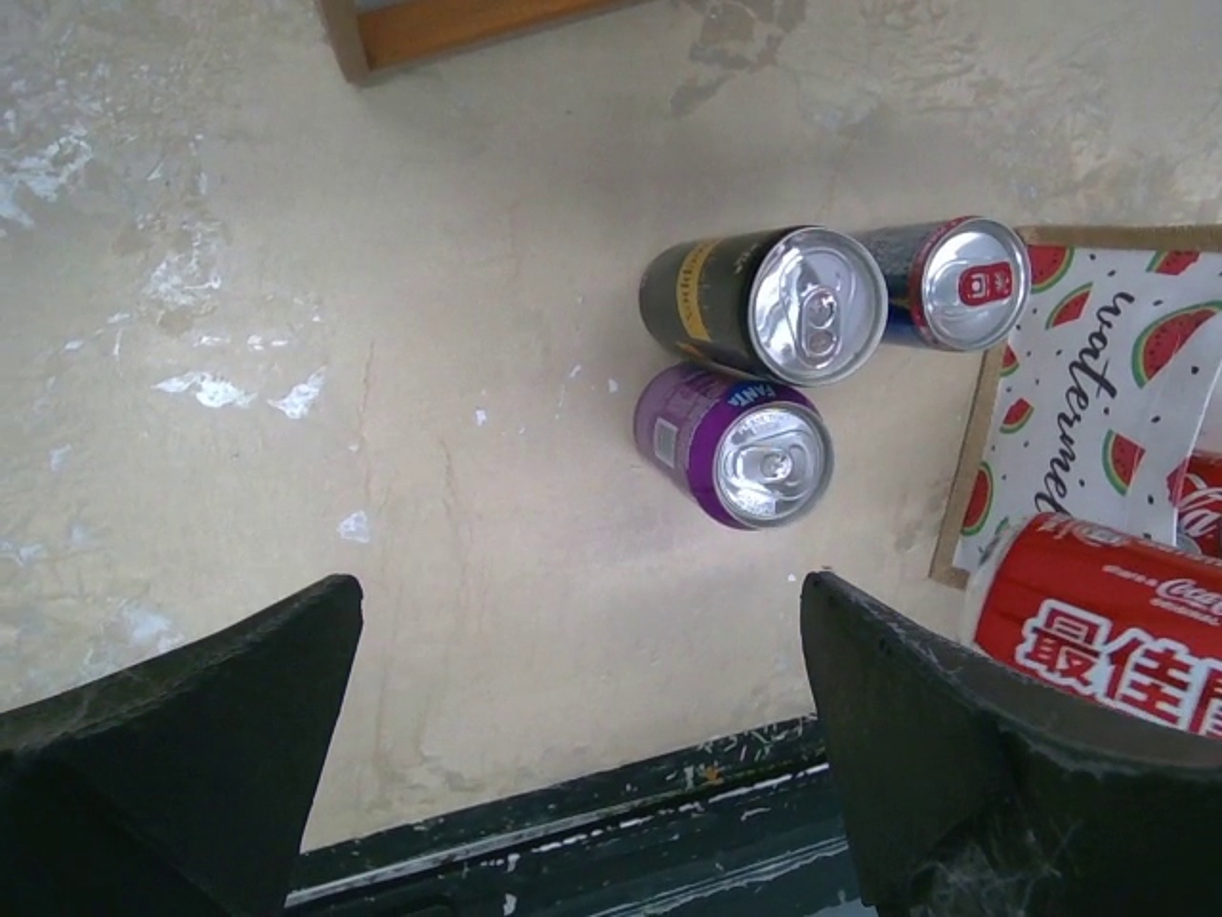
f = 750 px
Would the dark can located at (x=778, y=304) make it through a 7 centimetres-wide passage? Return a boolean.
True

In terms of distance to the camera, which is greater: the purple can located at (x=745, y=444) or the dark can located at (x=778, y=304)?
The purple can.

